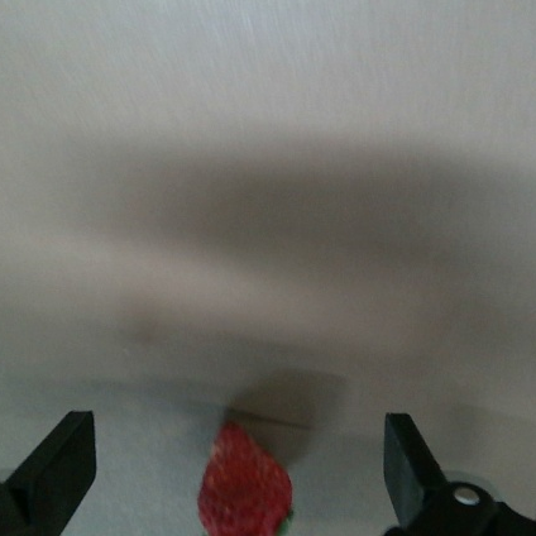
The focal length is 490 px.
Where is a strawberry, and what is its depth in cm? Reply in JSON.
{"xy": [244, 498], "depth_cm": 14.4}
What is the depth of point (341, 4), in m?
0.127
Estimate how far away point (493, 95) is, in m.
0.132
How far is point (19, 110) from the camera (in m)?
0.139
